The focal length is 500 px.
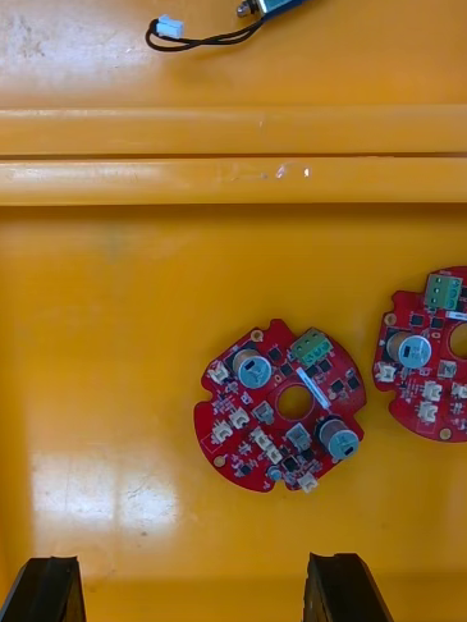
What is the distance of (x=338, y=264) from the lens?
0.827 ft

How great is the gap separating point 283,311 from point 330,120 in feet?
0.345

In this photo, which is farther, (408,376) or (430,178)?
(408,376)

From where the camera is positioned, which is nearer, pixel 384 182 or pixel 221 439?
pixel 384 182

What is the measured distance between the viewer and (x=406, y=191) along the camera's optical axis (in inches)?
7.11

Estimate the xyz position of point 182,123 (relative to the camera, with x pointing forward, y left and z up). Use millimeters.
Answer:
(168, 17, 62)

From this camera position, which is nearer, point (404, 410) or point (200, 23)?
point (200, 23)

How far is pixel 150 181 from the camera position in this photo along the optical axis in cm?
17.3

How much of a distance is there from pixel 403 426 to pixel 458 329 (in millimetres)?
57

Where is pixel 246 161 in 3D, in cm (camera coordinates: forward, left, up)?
(17.4, -0.4, 5.0)

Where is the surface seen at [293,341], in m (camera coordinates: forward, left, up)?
(0.257, -0.030, -0.015)

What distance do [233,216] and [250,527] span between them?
0.180 m

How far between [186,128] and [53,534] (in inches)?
9.48

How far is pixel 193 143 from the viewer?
0.170 m

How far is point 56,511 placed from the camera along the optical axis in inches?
10.97

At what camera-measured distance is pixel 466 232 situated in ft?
0.835

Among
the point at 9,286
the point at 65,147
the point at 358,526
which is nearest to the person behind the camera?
the point at 65,147

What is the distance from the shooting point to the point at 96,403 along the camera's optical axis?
262mm

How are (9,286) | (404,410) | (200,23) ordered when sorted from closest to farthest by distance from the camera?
1. (200,23)
2. (9,286)
3. (404,410)

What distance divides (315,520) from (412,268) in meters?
0.154

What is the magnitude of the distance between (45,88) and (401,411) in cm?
23.0

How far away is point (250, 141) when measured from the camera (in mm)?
172

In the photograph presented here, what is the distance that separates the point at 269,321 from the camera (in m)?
0.257
